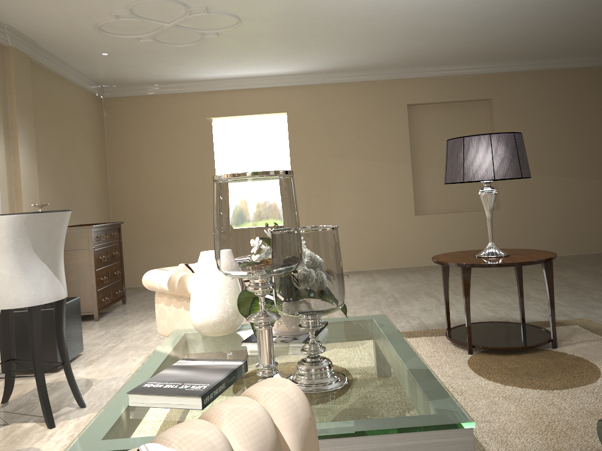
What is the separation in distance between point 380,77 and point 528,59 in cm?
178

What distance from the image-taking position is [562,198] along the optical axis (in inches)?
255

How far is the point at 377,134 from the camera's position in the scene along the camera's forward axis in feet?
21.0

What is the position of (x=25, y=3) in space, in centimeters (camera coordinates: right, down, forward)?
(-189, -152, 362)

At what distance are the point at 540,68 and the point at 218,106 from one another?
152 inches

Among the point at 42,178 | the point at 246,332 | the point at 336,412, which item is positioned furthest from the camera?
the point at 246,332

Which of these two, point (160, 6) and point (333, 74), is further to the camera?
point (333, 74)

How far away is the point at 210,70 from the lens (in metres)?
5.79

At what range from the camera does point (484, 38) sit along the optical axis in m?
5.25

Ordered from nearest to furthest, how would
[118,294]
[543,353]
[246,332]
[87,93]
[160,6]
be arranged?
[543,353]
[160,6]
[118,294]
[87,93]
[246,332]

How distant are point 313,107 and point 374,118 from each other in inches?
29.1

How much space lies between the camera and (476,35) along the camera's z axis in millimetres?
5147

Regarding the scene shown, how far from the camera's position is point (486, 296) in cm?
448

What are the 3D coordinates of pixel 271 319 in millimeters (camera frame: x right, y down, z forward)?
(-82, 262, 1528)

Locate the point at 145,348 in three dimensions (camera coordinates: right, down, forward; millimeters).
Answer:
(-1022, 807, 3593)

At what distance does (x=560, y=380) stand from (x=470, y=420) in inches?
120

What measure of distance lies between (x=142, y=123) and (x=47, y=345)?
372 cm

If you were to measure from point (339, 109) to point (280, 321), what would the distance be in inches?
179

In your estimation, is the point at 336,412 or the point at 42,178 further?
the point at 336,412

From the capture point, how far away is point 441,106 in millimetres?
6531

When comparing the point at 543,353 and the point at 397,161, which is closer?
the point at 543,353

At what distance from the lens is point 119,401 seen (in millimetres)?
7055

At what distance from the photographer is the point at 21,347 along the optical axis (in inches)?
125
